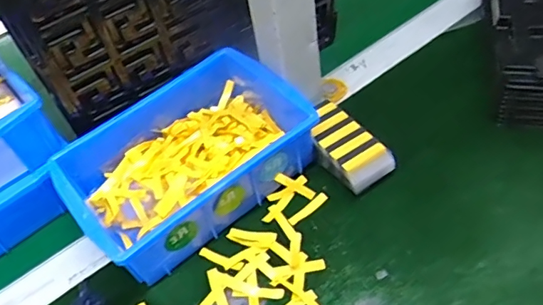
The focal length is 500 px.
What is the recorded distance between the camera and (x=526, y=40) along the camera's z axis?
1.488 ft

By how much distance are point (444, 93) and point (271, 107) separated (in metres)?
0.224

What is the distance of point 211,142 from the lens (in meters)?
0.442

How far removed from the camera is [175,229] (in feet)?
1.243

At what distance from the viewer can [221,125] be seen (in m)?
0.460

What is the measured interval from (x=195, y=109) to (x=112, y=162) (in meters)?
0.093

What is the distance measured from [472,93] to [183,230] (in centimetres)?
33.6

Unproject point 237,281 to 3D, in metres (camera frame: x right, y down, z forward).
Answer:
(-0.026, 0.099, 0.382)

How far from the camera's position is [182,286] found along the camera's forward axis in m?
0.392

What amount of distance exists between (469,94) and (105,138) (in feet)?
1.222

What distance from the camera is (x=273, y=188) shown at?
1.387ft

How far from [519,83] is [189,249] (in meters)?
0.304

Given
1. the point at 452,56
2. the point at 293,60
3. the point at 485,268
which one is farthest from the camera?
the point at 452,56

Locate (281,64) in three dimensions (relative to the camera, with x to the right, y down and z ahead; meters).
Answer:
(0.008, -0.075, 0.425)

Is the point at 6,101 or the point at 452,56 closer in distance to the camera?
the point at 6,101

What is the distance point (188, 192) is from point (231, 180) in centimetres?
4.7

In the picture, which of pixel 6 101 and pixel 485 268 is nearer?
pixel 485 268

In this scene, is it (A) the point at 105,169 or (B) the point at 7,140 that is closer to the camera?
(B) the point at 7,140

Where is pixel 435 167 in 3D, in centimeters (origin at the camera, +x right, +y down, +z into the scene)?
(14.1, 1.3, 42.6)

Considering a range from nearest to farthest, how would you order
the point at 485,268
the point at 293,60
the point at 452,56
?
the point at 485,268 < the point at 293,60 < the point at 452,56

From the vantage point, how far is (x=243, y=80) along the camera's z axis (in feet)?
1.587

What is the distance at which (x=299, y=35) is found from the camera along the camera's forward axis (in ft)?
1.353

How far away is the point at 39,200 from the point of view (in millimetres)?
430
